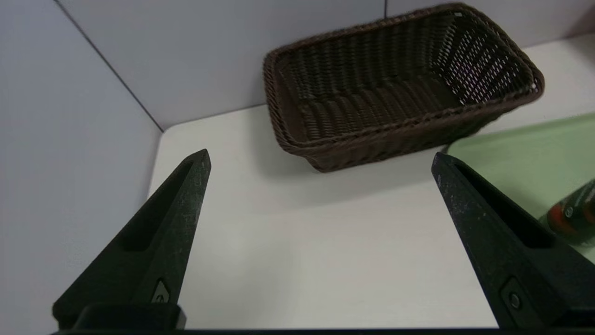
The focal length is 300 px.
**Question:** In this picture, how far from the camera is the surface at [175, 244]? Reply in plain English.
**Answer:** Roughly 8.6 centimeters from the viewpoint.

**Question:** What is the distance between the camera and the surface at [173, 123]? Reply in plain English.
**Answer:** It's 54.0 centimeters away.

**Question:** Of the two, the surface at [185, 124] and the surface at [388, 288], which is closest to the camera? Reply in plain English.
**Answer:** The surface at [388, 288] is nearer the lens.

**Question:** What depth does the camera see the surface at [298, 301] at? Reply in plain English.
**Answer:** About 32.9 centimeters from the camera.

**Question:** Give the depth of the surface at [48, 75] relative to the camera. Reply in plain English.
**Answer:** 32.1 centimeters from the camera.

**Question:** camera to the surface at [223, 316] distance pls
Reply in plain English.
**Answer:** About 33.5 centimeters from the camera.

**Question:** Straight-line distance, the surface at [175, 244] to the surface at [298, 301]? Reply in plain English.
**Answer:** Looks like 27.5 centimeters.

